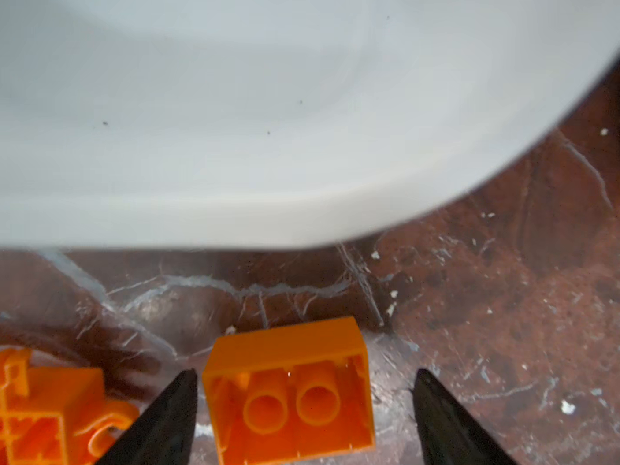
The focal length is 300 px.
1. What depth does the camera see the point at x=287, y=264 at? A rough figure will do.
Looking through the camera, the point at x=287, y=264 is about 0.10 m away.
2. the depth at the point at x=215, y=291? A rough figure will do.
From the lens, the point at x=215, y=291 is about 0.10 m away.
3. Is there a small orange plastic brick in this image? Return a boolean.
True
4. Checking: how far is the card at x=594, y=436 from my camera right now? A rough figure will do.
I'd need a view that shows the card, and this one doesn't.
